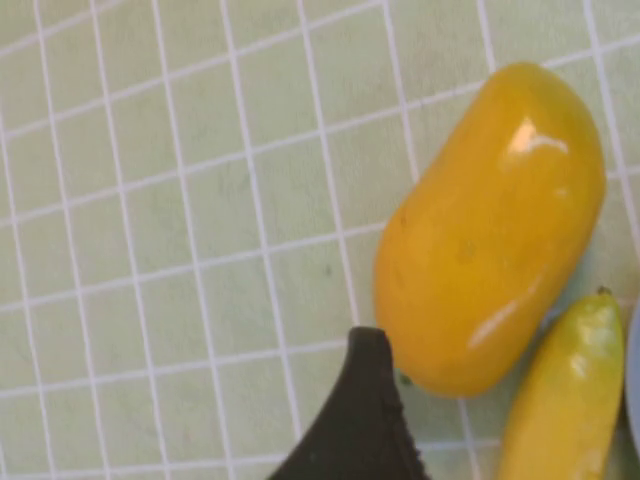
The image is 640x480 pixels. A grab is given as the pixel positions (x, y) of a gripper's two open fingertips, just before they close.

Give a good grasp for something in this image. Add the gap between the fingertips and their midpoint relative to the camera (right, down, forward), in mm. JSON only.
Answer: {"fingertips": [[396, 173], [595, 303]], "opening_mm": 87, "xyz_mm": [65, -7, 230]}

